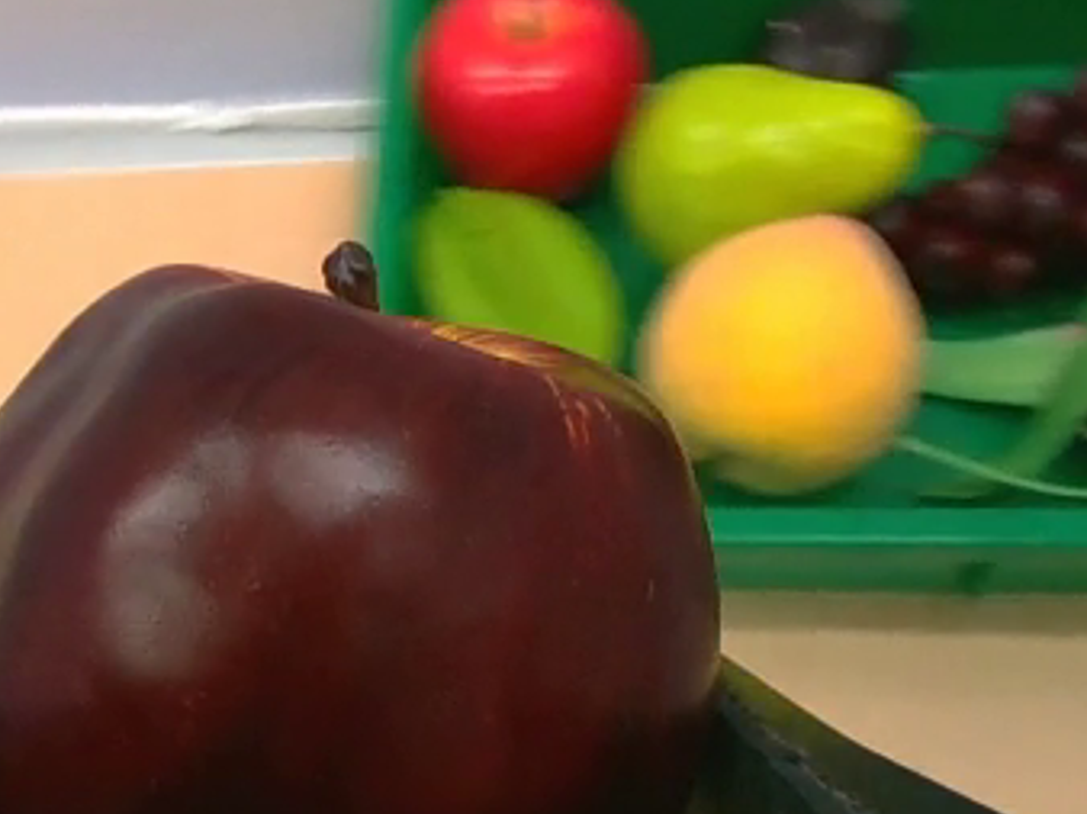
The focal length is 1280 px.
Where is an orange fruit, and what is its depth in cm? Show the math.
Location: (789, 345)
Edges: (717, 241), (863, 461)
Apparent size = √((863 - 717)² + (461 - 241)²) = 264 px
Real size ≈ 7.6 cm
Depth = focal length × real size / apparent size = 1280 × 7.6 / 264 = 36.8 cm
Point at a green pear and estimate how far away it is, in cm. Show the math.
Location: (763, 149)
Edges: (616, 186), (910, 103)
Apparent size = √((910 - 616)² + (186 - 103)²) = 305 px
Real size ≈ 9.3 cm
Depth = focal length × real size / apparent size = 1280 × 9.3 / 305 = 39.0 cm
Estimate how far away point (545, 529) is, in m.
0.098
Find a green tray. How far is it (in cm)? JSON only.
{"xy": [869, 548], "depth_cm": 34.0}
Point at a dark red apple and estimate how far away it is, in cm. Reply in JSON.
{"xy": [323, 754], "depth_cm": 9.5}
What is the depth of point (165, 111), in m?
0.539
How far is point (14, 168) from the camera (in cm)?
54.3
